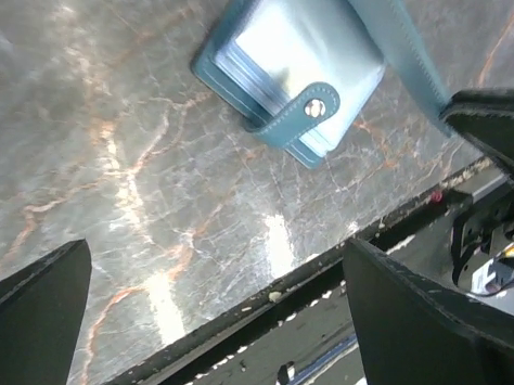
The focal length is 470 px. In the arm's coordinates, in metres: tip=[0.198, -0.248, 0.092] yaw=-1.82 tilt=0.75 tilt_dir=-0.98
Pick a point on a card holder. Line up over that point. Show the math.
Card holder: at (308, 36)
Spot straight below the gripper: (118, 179)
Error right in the image ~ 0.097 m
Error up in the image ~ 0.062 m
Image right, in the arm's axes = (cos(yaw), sin(yaw)) = (cos(-1.82), sin(-1.82)) = (-0.247, -0.969)
Image up, in the arm's axes = (-sin(yaw), cos(yaw)) = (0.969, -0.247)
Move = error right * image right + error up * image up = 0.097 * (-0.247, -0.969) + 0.062 * (0.969, -0.247) = (0.036, -0.109) m
Goal = tip + move = (0.198, -0.248) + (0.036, -0.109) = (0.234, -0.357) m
Length of the move = sqrt(0.036**2 + (-0.109)**2) = 0.115 m
Lined up before the move (within 0.02 m)? 0.115 >= 0.02, so no
